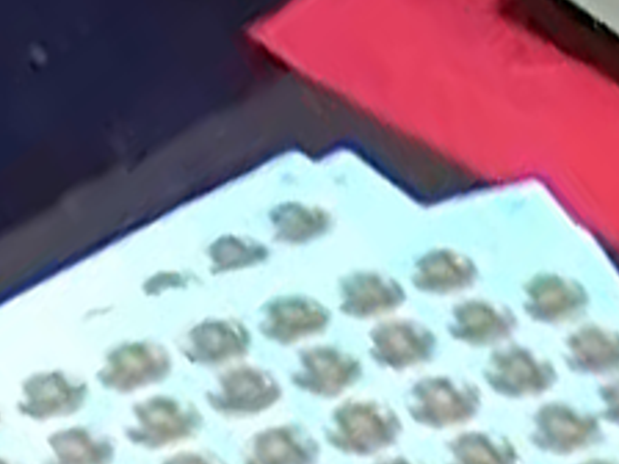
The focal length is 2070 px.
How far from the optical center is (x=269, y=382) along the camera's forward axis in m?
0.88

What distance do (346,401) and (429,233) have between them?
111 millimetres

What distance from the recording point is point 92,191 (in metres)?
1.00

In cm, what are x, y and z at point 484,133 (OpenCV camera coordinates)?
(8.5, -4.8, 100.3)

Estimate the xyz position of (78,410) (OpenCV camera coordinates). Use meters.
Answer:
(-0.096, 0.074, 0.874)

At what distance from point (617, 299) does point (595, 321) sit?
0.054 ft

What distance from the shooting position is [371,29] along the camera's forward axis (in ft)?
3.41

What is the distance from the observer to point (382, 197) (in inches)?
38.39

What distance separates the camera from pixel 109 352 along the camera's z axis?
89.1 cm

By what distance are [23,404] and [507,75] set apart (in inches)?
11.76

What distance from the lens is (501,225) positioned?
951mm

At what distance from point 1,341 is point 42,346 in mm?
18

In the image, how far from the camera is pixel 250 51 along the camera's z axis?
41.06 inches

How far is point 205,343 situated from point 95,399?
5.2 cm

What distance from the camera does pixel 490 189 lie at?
38.63 inches

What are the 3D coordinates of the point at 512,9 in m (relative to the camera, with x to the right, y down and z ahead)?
(0.102, -0.112, 1.034)

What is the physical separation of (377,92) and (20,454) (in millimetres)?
282

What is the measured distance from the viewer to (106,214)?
3.313 ft
